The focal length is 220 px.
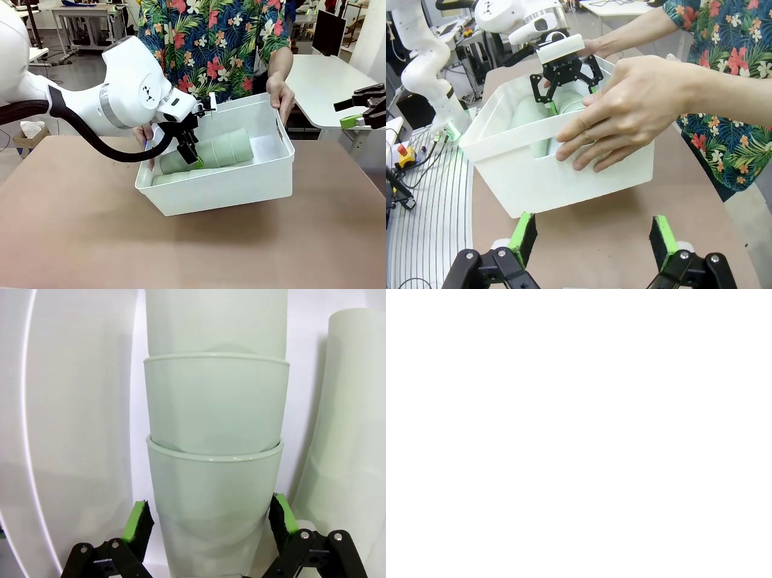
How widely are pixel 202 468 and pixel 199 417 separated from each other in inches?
0.94

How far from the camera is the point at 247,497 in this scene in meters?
0.109

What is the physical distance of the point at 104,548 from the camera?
0.094 m

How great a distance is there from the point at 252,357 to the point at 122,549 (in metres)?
0.105

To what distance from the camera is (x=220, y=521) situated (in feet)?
0.376

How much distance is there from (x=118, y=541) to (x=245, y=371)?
0.100 meters

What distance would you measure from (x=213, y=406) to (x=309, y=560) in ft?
0.296

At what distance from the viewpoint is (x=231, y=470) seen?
0.103m

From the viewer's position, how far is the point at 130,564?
81 millimetres

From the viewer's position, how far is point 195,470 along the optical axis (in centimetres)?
10.3

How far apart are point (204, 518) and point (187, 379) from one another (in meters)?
0.073

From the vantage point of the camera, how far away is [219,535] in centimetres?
11.9

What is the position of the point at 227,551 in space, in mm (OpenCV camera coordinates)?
(21, 71, 123)

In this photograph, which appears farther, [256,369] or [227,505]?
[227,505]

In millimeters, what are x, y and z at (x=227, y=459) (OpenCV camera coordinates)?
(16, 10, 102)

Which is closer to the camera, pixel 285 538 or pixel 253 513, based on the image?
pixel 285 538

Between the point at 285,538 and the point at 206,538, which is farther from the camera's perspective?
the point at 206,538

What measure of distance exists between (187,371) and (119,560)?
0.090 meters

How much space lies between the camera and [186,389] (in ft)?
0.319

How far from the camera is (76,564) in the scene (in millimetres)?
80

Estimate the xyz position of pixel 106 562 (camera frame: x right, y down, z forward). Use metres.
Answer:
(-0.043, 0.061, 0.089)
